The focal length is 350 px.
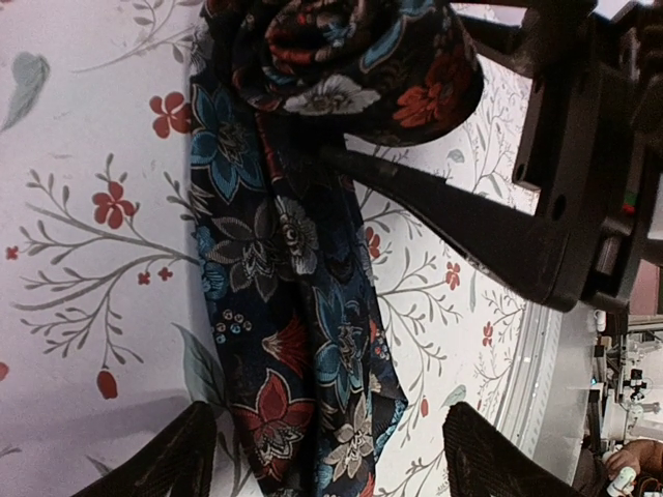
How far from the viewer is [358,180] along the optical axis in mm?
107

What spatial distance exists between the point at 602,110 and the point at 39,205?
0.152 metres

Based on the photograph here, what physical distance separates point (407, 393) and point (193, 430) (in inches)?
4.40

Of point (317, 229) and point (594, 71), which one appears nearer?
point (594, 71)

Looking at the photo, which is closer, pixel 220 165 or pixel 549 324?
pixel 220 165

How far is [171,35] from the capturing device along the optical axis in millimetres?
103

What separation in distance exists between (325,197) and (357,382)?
63mm

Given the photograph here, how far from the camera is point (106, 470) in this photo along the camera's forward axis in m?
0.072

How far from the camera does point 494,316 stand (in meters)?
0.234

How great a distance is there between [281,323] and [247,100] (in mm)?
70

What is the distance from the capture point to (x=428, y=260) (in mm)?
183

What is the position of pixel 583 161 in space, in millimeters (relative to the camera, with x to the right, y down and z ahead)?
(67, -22, 74)

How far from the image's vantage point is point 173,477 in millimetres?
65

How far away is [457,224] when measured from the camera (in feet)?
0.291

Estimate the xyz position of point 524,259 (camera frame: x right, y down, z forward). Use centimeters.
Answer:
(4.9, 0.4, 7.9)

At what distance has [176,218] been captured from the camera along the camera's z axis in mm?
100

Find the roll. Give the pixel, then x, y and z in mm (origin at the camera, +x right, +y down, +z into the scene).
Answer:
(352, 52), at (6, -49, 82)

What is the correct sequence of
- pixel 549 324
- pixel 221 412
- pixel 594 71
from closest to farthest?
pixel 594 71 < pixel 221 412 < pixel 549 324
